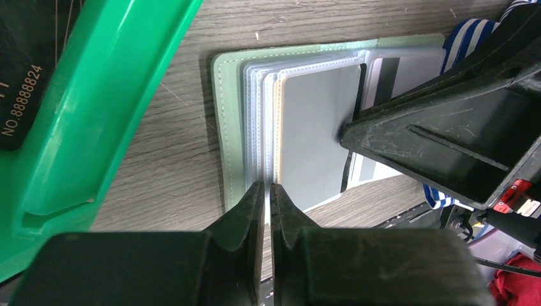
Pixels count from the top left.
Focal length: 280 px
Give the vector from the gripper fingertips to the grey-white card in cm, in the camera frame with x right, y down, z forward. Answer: (2.8, -5.0, -0.7)
